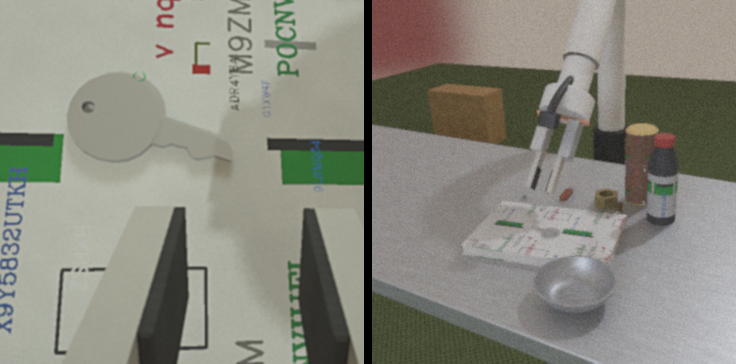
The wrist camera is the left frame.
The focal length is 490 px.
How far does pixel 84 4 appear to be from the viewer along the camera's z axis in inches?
6.44

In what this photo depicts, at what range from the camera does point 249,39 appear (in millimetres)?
163

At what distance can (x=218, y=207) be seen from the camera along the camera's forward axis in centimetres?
14.9

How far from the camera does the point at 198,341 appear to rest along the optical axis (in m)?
0.139

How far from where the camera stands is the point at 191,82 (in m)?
0.158

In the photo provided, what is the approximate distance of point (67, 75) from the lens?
0.516ft

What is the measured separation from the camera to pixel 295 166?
152 millimetres

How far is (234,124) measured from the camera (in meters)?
0.155

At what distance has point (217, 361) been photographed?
138 millimetres
